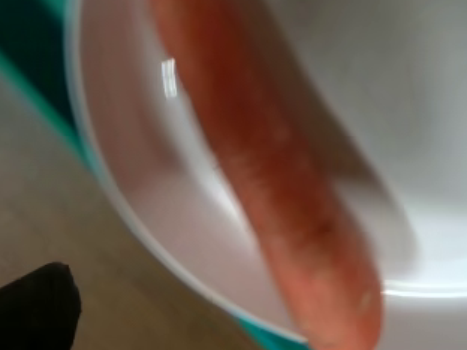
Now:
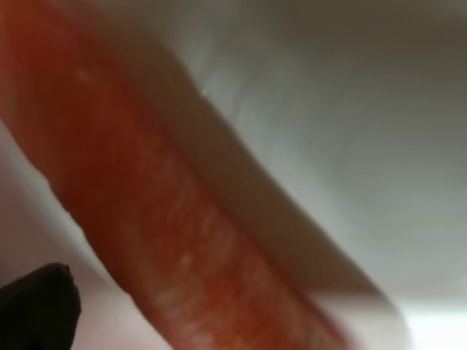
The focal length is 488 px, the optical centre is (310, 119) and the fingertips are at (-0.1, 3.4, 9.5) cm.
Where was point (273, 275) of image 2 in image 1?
[310, 161]
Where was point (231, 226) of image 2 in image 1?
[284, 119]
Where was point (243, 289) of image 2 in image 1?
[292, 167]
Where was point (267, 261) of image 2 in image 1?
[302, 147]
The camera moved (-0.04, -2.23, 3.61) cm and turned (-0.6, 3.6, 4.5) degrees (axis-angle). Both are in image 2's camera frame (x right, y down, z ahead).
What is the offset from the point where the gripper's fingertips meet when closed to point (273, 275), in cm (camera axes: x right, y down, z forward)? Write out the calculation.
Same point in image 1: (310, 161)
Lens distortion: small
Corrected for the turn = (310, 161) rotated by (0.6, -3.6, -4.5) degrees = (282, 157)
Parallax in y = 157 - 275 = -118 px
Pixels from centre = 157 - 119 = 38 px
Depth = (focal length · move down - pixels from centre · move ahead) / parallax = (488 · (-2.23) - 38 · 3.61) / (-118) = (-1088.24 - 137.18) / (-118) = -1225.42 / (-118) = 10.4 cm
Right of the camera = (x - centre x) · depth / focal length = (273 - 310) · 10.4 / 488 = -0.8 cm
Down from the camera = (y - centre y) · depth / focal length = (275 - 119) · 10.4 / 488 = 3.3 cm
From the fingertips = (right, down, depth) - fingertips = (-0.8, 3.3, 10.4) - (-0.1, 3.4, 9.5) = (-0.7, -0.1, 0.9) cm
Between the fingers? maybe
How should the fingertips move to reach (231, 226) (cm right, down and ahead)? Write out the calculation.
Same point in image 1: (284, 119)
Lens distortion: small
Corrected for the turn = (284, 119) rotated by (0.6, -3.6, -4.5) degrees = (253, 117)
Parallax in y = 117 - 226 = -109 px
Pixels from centre = 117 - 119 = -2 px
Depth = (focal length · move down - pixels from centre · move ahead) / parallax = (488 · (-2.23) - (-2) · 3.61) / (-109) = (-1088.24 - (-7.22)) / (-109) = -1081.02 / (-109) = 9.9 cm
Right of the camera = (x - centre x) · depth / focal length = (231 - 310) · 9.9 / 488 = -1.6 cm
Down from the camera = (y - centre y) · depth / focal length = (226 - 119) · 9.9 / 488 = 2.2 cm
From the fingertips = (right, down, depth) - fingertips = (-1.6, 2.2, 9.9) - (-0.1, 3.4, 9.5) = (-1.5, -1.2, 0.4) cm
Between the fingers? maybe
